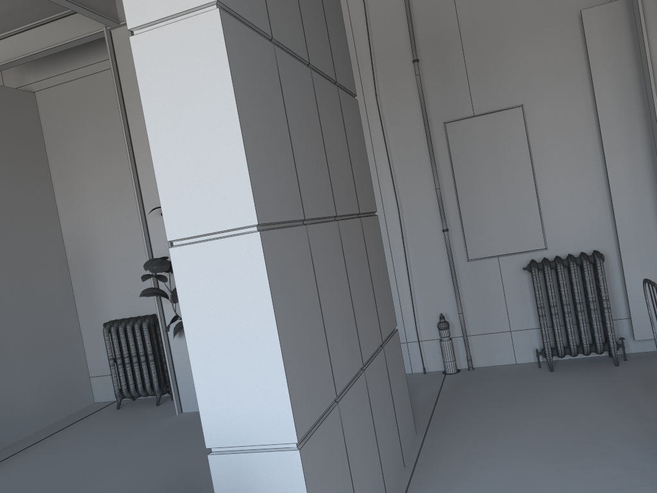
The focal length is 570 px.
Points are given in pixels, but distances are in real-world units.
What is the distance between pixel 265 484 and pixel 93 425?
437 centimetres

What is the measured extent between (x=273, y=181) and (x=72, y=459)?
3.86 metres

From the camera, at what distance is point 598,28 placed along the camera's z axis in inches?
188

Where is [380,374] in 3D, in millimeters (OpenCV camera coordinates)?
(311, 762, 3385)

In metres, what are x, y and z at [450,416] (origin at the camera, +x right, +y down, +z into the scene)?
(0.93, 1.29, 4.31)

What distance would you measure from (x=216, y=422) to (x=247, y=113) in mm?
1187

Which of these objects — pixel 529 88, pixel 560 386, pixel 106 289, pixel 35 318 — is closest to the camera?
pixel 560 386

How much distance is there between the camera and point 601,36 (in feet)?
15.6

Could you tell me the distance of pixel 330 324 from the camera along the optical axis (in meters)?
2.66

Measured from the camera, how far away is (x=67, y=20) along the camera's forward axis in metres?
5.77

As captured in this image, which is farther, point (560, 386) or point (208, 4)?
point (560, 386)

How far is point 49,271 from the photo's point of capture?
21.3ft

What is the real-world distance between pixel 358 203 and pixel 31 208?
14.9 feet

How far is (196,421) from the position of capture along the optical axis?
5341mm

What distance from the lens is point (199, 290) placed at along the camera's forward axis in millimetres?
2171

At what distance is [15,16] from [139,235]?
8.54ft

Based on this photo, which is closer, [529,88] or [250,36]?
[250,36]

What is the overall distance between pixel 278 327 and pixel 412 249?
361 cm

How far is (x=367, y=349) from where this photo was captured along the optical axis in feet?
10.5

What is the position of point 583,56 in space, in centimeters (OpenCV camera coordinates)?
(223, -166, 498)

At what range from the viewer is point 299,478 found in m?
2.11

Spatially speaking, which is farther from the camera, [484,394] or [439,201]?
[439,201]

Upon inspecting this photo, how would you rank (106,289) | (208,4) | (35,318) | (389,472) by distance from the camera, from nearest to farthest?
(208,4) < (389,472) < (35,318) < (106,289)
